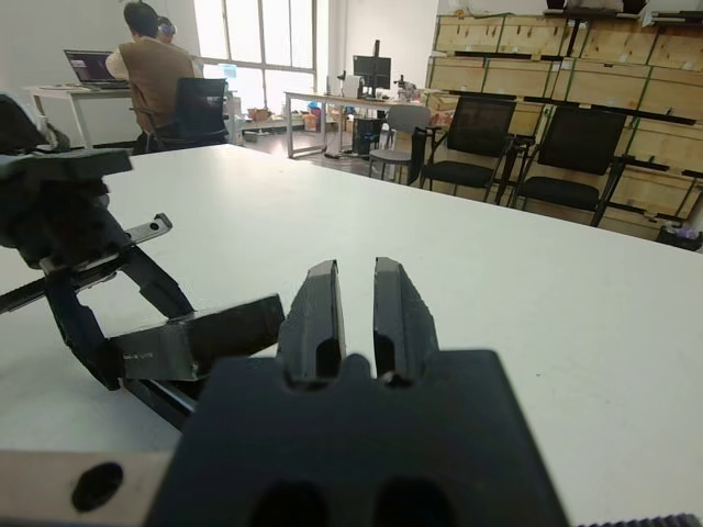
### Checking: how far is pixel x=479, y=294 from my camera right now?
approximately 33.7 centimeters

### With pixel x=573, y=443 as zero, what's the depth of pixel x=198, y=108?
approximately 183.9 centimeters

### How far does pixel x=198, y=108 sit from pixel x=573, y=443?
approximately 247.7 centimeters

